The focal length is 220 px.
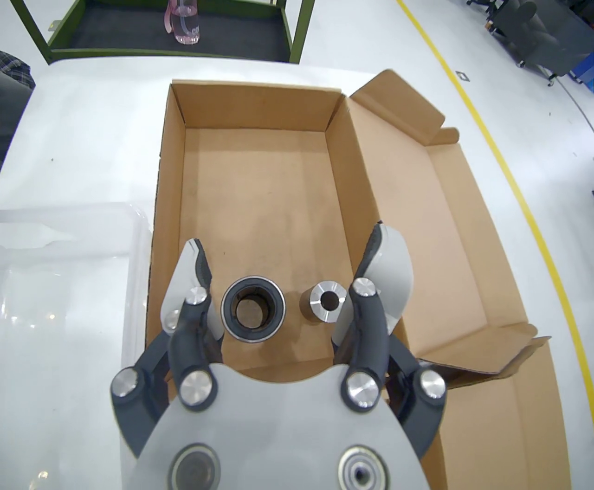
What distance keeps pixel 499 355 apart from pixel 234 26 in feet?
3.399

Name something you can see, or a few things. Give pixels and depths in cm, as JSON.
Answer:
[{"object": "smaller bright metal bushing", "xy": [327, 302], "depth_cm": 21.0}, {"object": "black-rimmed sleeve", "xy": [254, 309], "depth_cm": 23.8}]

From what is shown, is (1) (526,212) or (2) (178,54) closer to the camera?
(2) (178,54)

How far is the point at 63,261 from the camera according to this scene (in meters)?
0.228

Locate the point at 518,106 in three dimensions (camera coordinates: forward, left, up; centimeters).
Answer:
(175.7, -204.1, 115.7)

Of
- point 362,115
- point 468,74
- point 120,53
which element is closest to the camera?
point 362,115

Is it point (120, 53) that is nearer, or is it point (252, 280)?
point (252, 280)

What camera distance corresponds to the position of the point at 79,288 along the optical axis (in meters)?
0.223

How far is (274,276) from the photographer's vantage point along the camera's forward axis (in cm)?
25.6

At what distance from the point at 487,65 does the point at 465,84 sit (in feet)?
2.309

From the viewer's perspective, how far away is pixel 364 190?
0.816 feet

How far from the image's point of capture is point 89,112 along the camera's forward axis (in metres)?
0.296

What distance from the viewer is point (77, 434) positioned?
18.1cm

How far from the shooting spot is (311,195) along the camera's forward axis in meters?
0.299

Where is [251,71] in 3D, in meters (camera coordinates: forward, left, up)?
(0.365, 0.064, 0.278)

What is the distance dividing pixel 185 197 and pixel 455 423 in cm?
35.9

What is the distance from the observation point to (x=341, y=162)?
293mm

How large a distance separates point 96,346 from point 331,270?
25.7 centimetres
